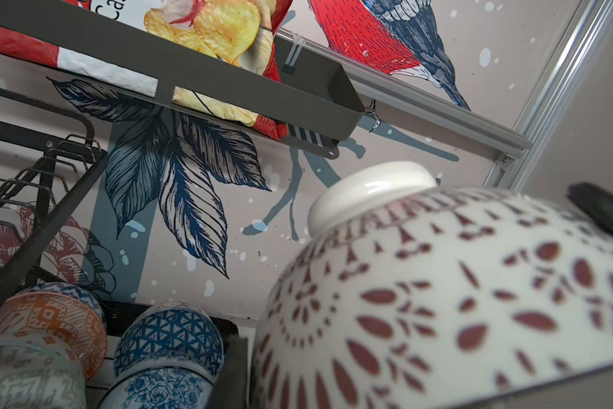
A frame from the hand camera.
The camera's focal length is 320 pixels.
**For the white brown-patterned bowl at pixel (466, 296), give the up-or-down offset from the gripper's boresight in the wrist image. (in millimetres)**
Up 44 mm.

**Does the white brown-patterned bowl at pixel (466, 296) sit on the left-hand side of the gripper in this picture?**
Nope.

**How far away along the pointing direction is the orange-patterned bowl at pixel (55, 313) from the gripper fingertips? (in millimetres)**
156 mm.

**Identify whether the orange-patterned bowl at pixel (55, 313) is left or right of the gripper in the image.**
Left.

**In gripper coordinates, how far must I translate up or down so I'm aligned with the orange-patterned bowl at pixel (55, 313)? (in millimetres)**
Down 168 mm.

